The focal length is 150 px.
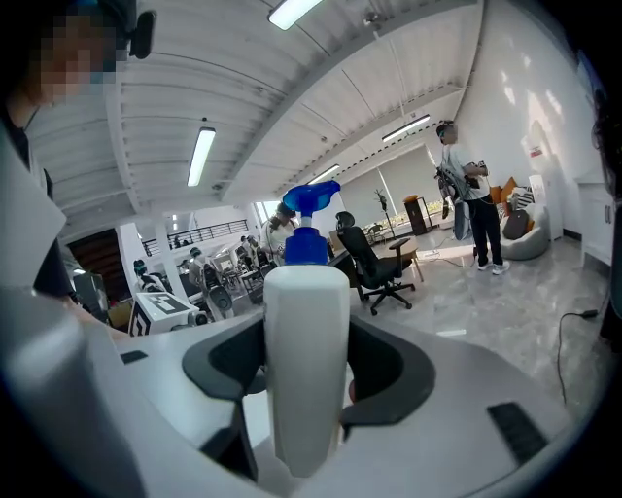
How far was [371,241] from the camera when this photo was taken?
16.459 ft

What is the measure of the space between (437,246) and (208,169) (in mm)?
4740

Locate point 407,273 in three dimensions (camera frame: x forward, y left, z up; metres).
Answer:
(2.054, -1.581, -0.465)

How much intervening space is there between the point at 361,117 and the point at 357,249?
8.964 feet

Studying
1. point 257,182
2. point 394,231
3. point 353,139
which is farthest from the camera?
point 394,231

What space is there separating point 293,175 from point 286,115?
2.428m

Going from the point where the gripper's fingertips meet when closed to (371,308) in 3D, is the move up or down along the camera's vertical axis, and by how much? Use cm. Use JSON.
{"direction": "down", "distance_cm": 67.8}

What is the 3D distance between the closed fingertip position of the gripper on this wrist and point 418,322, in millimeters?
1568

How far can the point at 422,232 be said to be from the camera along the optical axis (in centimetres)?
374.2

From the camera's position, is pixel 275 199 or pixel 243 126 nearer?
pixel 243 126

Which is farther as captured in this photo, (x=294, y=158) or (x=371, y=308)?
(x=294, y=158)

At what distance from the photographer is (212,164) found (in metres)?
2.195

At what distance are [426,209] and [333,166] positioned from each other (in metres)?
3.080

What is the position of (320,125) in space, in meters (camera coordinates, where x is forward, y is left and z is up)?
(2.277, -0.222, 2.191)

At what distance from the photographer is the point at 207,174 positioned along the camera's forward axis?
238.2cm

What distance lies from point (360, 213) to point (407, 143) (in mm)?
2868

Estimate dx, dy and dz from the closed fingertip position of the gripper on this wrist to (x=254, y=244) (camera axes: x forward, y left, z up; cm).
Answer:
(302.9, 118.8, 5.2)

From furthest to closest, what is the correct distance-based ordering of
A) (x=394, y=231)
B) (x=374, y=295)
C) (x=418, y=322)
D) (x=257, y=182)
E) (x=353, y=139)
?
(x=394, y=231) → (x=257, y=182) → (x=353, y=139) → (x=374, y=295) → (x=418, y=322)

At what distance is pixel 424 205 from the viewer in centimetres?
375.6

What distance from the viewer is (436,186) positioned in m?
3.490

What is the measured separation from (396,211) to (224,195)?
5.126 m

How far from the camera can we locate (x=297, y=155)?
3.043 metres

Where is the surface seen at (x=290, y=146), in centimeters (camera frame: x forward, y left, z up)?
(263.4, 36.5, 198.1)

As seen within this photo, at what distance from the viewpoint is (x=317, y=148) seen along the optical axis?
3.029 m

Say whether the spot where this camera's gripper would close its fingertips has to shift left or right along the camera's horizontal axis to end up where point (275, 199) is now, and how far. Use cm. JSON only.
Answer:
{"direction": "left", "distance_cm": 107.7}

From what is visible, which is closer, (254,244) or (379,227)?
(254,244)

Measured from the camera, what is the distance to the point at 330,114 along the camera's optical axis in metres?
2.024
